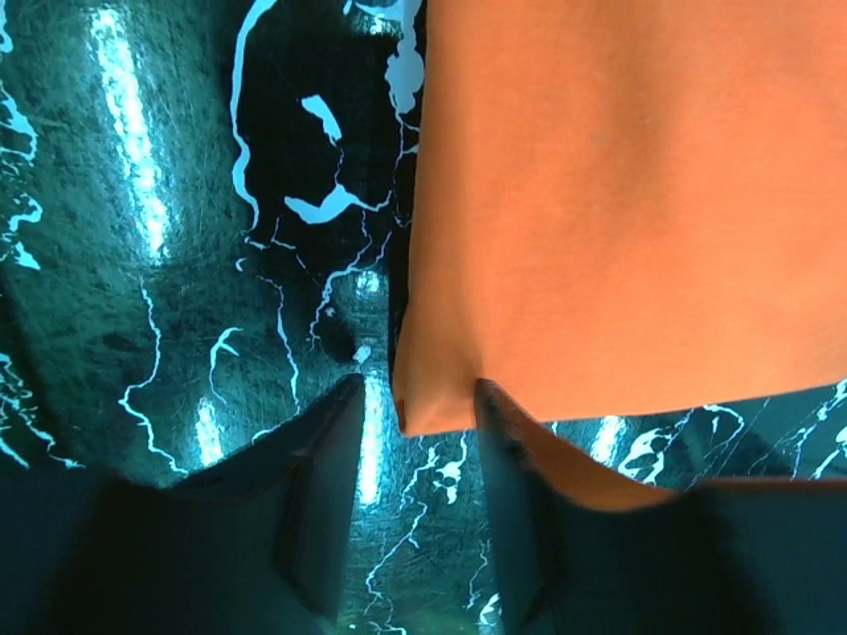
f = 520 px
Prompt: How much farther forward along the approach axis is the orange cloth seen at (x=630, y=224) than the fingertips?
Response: 0.021m

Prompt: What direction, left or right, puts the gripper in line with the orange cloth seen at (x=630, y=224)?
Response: Right

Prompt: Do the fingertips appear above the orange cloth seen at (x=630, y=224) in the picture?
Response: No

